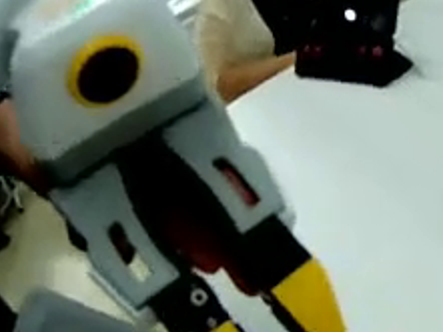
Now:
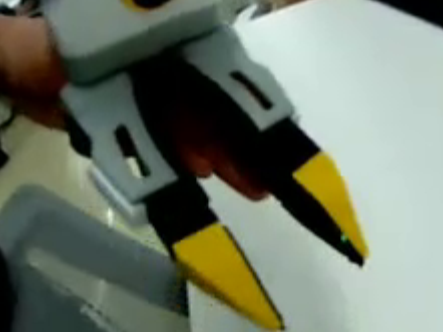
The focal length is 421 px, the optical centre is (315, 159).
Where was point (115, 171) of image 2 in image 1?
moved
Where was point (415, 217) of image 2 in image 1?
[385, 248]
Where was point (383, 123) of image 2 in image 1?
[338, 180]
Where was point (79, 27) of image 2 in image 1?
moved
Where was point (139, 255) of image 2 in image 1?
out of view
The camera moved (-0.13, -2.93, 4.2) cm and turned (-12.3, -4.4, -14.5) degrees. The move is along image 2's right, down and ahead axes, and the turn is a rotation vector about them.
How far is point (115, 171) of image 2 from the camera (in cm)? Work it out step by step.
Match in image 1: it moved, so can't triangulate
Depth ≈ 14.7 cm
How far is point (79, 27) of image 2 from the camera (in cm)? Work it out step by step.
Match in image 1: it moved, so can't triangulate
Depth ≈ 13.3 cm
